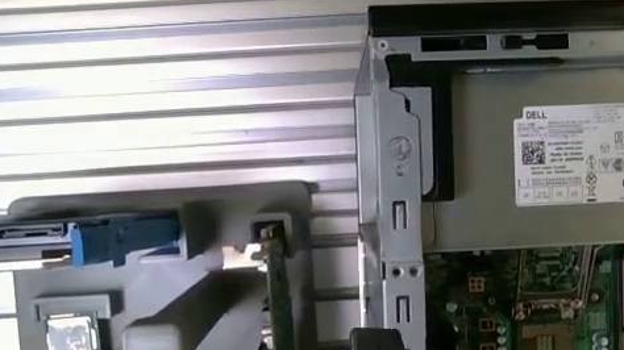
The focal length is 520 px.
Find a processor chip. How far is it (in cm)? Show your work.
Pixel: (73, 342)
Endpoints: (46, 341), (97, 337)
Size in pixels = sqrt((97 - 46)^2 + (341 - 337)^2) = 51 px
Actual size: about 3.6 cm
Distance = focal length * actual size / size in pixels = 520 * 3.6 / 51 = 36.7 cm
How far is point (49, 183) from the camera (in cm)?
37.8
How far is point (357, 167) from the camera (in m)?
0.378
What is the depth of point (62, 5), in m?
0.372
